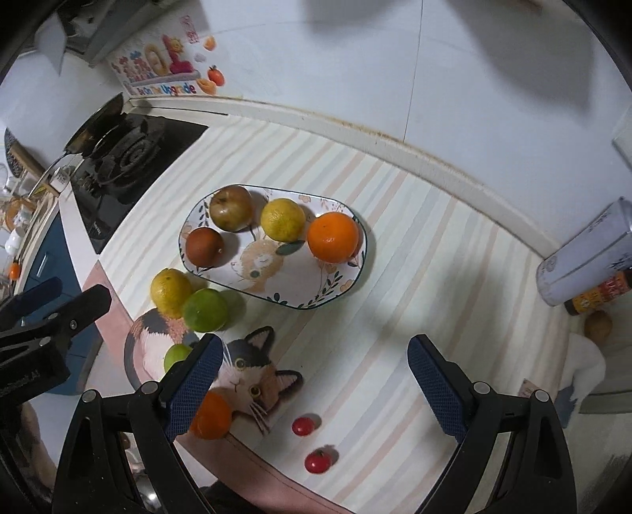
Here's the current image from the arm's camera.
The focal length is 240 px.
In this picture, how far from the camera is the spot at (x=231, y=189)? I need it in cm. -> around 31 cm
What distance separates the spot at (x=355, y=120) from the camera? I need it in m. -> around 0.35 m
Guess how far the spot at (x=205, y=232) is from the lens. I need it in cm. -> around 29 cm
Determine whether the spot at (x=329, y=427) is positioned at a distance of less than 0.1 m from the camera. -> no
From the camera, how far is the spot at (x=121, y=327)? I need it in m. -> around 0.32 m
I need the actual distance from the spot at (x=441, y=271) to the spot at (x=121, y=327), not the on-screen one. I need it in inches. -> around 20 in
